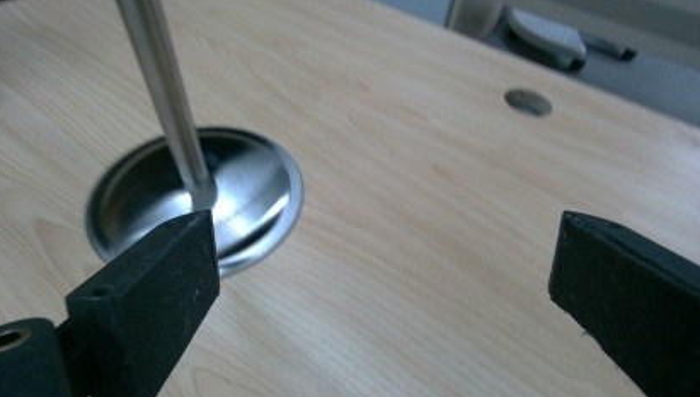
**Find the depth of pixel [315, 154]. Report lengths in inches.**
About 12.1 in.

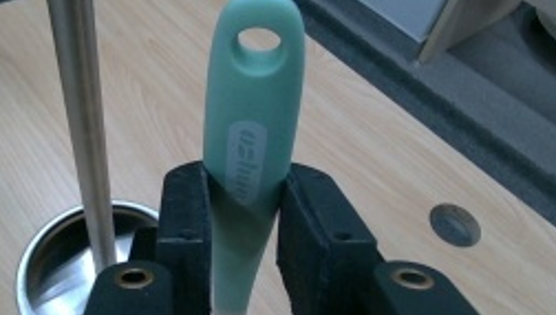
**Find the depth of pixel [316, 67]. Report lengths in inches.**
About 24.0 in.

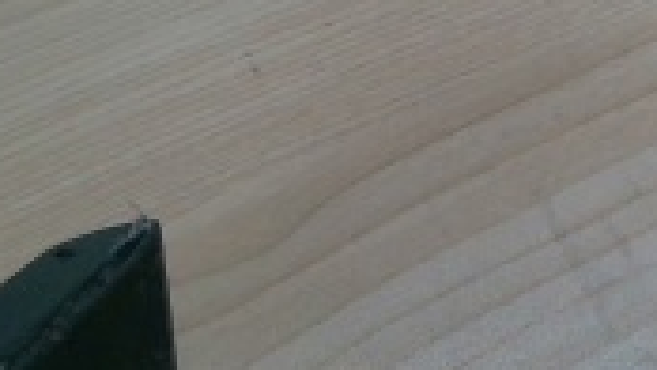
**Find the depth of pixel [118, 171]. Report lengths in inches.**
About 7.3 in.

